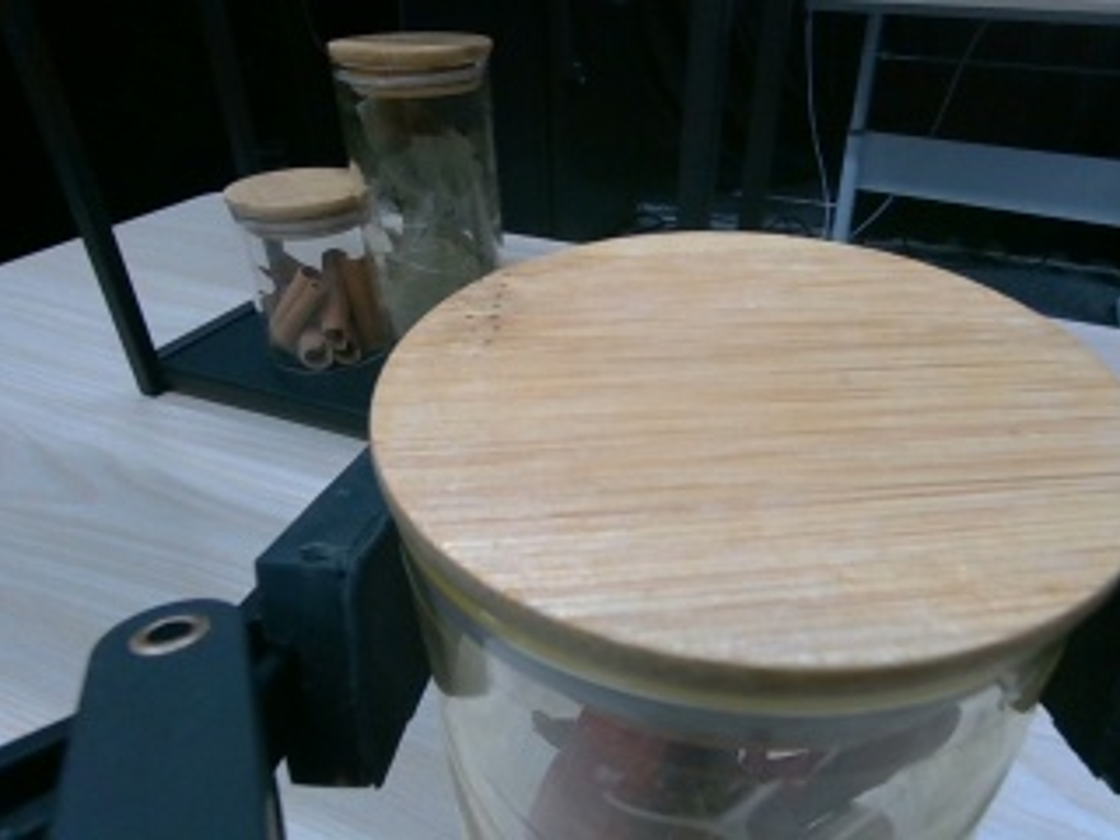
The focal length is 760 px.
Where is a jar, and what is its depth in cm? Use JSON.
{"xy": [411, 78], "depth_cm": 29.8}
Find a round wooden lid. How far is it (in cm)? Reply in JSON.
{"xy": [764, 467], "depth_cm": 6.6}
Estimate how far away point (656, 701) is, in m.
0.053
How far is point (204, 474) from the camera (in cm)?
34.8
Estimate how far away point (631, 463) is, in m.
0.066
